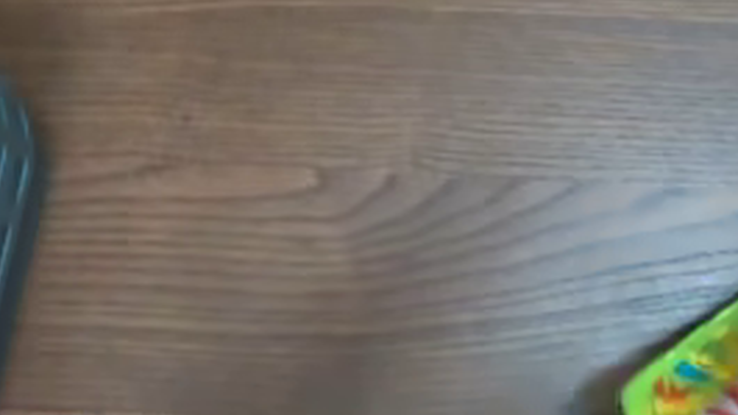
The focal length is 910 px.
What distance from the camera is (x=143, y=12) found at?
1.673 ft

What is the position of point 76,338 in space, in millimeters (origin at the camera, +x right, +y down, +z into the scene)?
(-137, 62, 485)

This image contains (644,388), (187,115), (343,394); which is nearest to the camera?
(644,388)

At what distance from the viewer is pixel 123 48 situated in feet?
1.67

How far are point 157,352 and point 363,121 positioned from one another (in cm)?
15.0

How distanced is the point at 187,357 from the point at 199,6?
7.15 inches

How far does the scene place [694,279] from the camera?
0.44m

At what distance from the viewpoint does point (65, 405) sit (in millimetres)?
480

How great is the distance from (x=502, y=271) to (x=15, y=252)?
0.741 feet

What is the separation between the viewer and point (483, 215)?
46.1cm

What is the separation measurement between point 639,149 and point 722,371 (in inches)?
4.77

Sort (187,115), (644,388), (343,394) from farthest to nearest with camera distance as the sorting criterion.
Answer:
(187,115) → (343,394) → (644,388)

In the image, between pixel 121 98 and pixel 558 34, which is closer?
pixel 558 34

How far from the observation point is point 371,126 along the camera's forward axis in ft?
1.57

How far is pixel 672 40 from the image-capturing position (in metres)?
0.46

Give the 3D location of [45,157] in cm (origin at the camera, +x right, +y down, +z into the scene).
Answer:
(-15.8, -2.6, 50.4)

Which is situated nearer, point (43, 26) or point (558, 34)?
point (558, 34)

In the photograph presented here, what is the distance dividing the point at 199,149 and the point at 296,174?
0.05 meters

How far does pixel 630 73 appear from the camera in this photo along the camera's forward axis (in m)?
0.46

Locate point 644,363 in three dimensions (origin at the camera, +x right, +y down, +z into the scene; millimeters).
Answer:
(135, 78, 435)

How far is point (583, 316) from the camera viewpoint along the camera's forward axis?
1.457 feet

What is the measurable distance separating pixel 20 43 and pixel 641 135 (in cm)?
32.7
